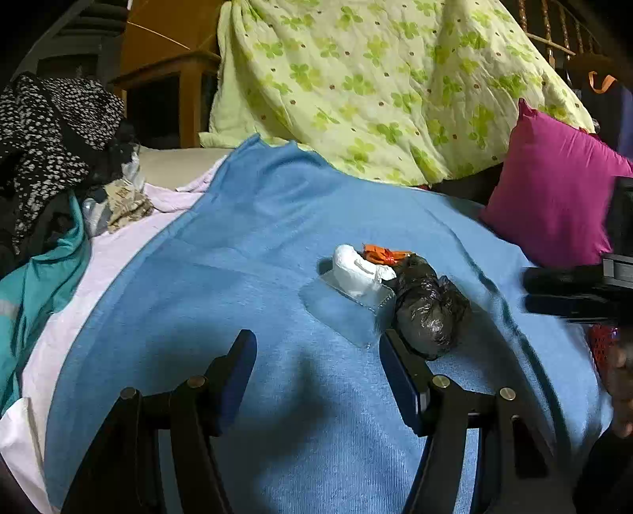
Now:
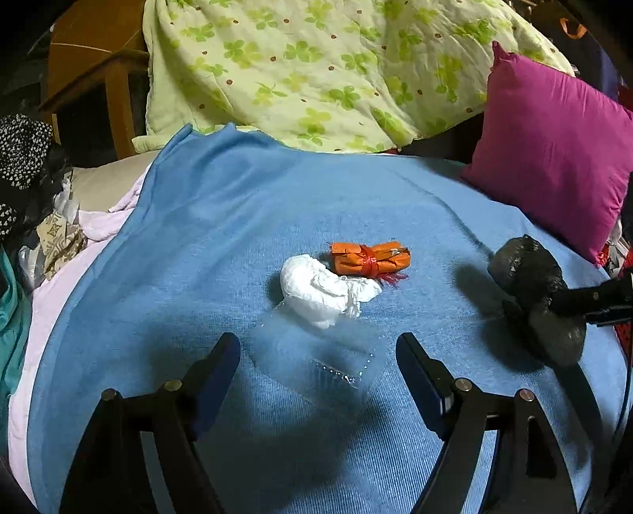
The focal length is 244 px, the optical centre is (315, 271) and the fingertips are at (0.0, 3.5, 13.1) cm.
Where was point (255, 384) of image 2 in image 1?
[305, 319]
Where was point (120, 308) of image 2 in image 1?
[200, 259]
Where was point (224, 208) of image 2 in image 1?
[284, 209]
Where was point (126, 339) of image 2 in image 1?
[208, 278]
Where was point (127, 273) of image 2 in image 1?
[201, 239]
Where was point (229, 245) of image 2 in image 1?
[290, 234]
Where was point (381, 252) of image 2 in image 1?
[398, 255]
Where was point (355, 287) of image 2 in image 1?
[380, 269]
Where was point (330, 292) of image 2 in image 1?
[365, 269]
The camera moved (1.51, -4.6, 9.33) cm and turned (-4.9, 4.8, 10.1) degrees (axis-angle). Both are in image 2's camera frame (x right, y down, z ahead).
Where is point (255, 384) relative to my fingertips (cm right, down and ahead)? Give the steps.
Match in image 1: (305, 319)
Lens distortion: too large to triangulate
Depth by eye ≈ 14.5 cm
Right of the camera ≈ -4.0 cm
Down from the camera ≈ 7.4 cm
From the fingertips = (right, down, depth) - fingertips = (-4.0, 7.4, 14.5) - (0.0, 3.5, 13.1) = (-4.0, 3.9, 1.4) cm
Between the fingers? no
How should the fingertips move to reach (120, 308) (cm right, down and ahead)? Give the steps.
Match in image 1: (200, 259)
Lens distortion: too large to triangulate
Depth by eye ≈ 17.5 cm
Right of the camera ≈ -18.6 cm
Down from the camera ≈ 3.5 cm
From the fingertips = (right, down, depth) - fingertips = (-18.6, 3.5, 17.5) - (0.0, 3.5, 13.1) = (-18.6, 0.0, 4.4) cm
Between the fingers? no
